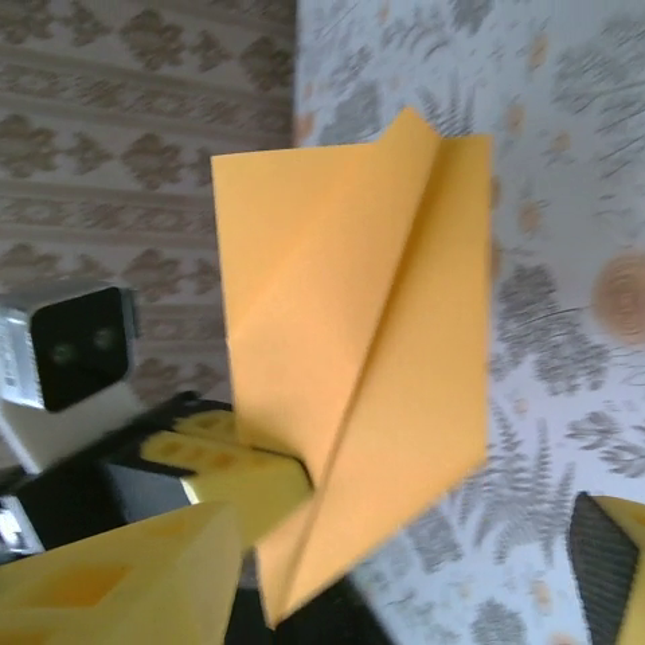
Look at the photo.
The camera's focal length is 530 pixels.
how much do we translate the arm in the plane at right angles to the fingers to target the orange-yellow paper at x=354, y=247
Left 15 mm, then up 25 mm.
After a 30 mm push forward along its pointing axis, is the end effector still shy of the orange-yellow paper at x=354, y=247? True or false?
True.
